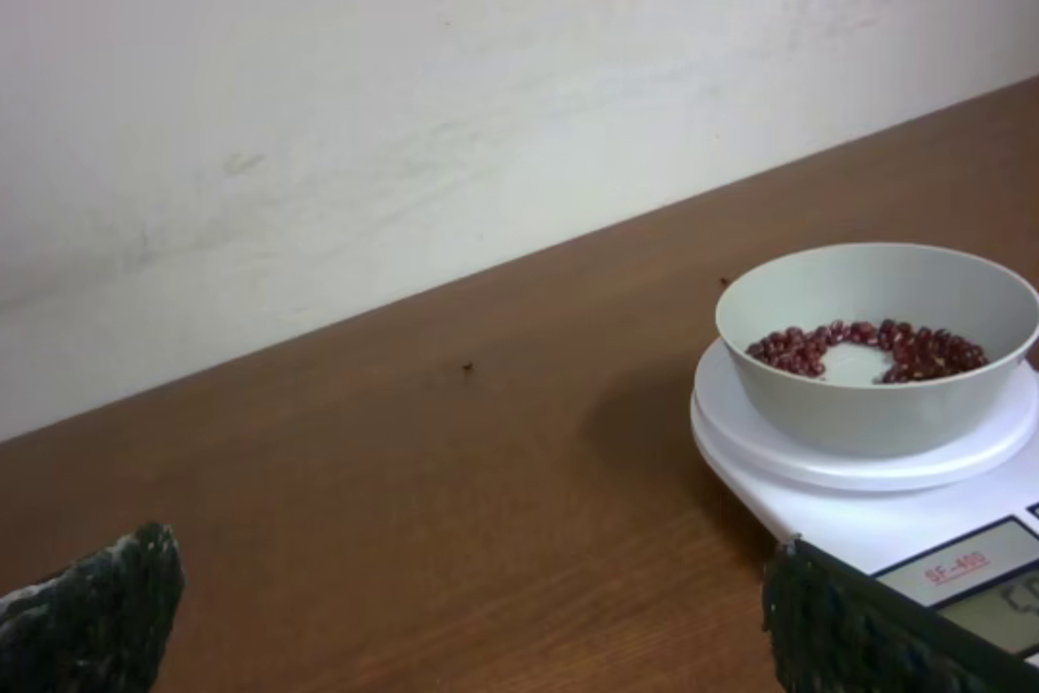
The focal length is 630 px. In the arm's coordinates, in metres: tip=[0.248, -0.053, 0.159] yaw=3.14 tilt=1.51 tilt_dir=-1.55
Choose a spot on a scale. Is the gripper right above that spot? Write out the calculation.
Scale: at (964, 520)
Going straight down, the gripper lands: below the picture
Offset right in the picture ≈ 0.150 m
Offset up in the picture ≈ 0.108 m
Picture right, in the arm's axes = (cos(yaw), sin(yaw)) = (cos(3.14), sin(3.14)) = (-1.000, 0.002)
Picture up, in the arm's axes = (-sin(yaw), cos(yaw)) = (-0.002, -1.000)
Move = offset right × picture right + offset up × picture up = 0.150 × (-1.000, 0.002) + 0.108 × (-0.002, -1.000) = (-0.150, -0.108) m
Target = tip + move = (0.248, -0.053) + (-0.150, -0.108) = (0.098, -0.161) m
Distance to move = √((-0.150)² + (-0.108)²) = 0.185 m
Lined up (within 0.02 m)? 0.185 ≥ 0.02, so no
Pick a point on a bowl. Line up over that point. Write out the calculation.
Bowl: at (934, 287)
Going straight down, the gripper lands: below the picture
Offset right in the picture ≈ 0.192 m
Offset up in the picture ≈ 0.202 m
Picture right, in the arm's axes = (cos(yaw), sin(yaw)) = (cos(3.14), sin(3.14)) = (-1.000, 0.002)
Picture up, in the arm's axes = (-sin(yaw), cos(yaw)) = (-0.002, -1.000)
Move = offset right × picture right + offset up × picture up = 0.192 × (-1.000, 0.002) + 0.202 × (-0.002, -1.000) = (-0.192, -0.202) m
Target = tip + move = (0.248, -0.053) + (-0.192, -0.202) = (0.056, -0.255) m
Distance to move = √((-0.192)² + (-0.202)²) = 0.279 m
Lined up to begin with (within 0.02 m)? 0.279 ≥ 0.02, so no
